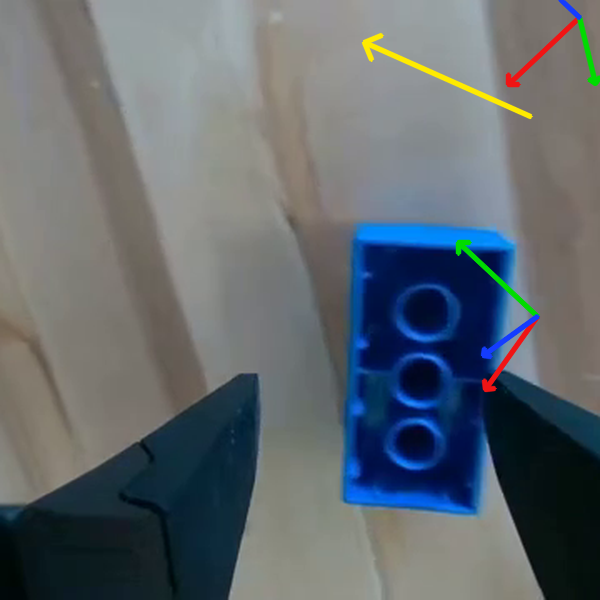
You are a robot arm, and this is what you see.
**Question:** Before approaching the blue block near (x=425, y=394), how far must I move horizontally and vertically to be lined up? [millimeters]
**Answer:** right: 12, then down: 7

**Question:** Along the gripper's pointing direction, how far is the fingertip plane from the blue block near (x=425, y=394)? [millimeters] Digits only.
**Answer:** 12

